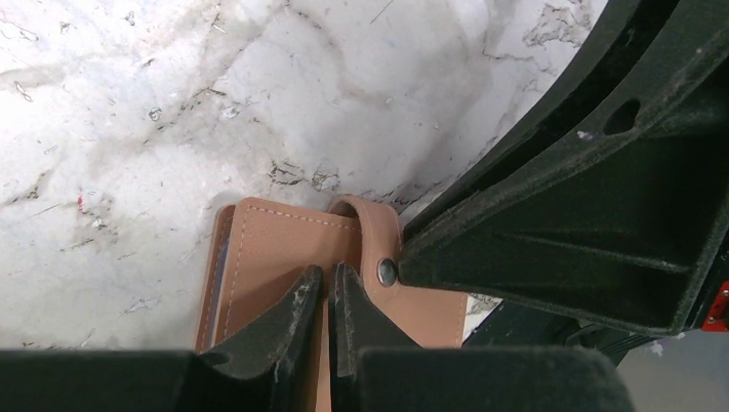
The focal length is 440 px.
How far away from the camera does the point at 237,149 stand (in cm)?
14.7

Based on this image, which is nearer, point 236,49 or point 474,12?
point 236,49

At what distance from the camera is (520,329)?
253 millimetres

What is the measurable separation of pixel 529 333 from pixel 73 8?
257mm

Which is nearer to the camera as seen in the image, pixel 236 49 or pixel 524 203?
pixel 524 203

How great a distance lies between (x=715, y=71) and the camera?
95 mm

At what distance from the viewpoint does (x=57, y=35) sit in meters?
0.116

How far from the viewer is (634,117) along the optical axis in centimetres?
10.4

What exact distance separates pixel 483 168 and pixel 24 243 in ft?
0.438

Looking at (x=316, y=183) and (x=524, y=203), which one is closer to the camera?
(x=524, y=203)

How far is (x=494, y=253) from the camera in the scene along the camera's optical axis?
0.444ft

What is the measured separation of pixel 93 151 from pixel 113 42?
0.031 m

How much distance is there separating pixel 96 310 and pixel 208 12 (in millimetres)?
96

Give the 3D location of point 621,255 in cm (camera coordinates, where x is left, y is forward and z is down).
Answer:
(-6.9, 12.0, 1.3)

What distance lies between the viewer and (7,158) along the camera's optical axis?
0.112 m

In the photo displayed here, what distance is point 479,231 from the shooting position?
131 millimetres

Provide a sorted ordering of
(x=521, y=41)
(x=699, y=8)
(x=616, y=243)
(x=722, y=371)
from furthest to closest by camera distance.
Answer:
(x=722, y=371)
(x=521, y=41)
(x=616, y=243)
(x=699, y=8)

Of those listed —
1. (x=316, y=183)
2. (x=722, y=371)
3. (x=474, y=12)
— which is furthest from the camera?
(x=722, y=371)

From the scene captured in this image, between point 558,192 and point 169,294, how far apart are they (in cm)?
12.0

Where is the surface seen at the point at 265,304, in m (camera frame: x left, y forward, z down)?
(0.032, 0.140, 0.032)

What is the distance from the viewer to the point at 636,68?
0.105 metres

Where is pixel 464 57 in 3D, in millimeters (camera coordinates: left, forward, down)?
(-45, 204, -67)

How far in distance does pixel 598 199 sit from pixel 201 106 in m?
0.119
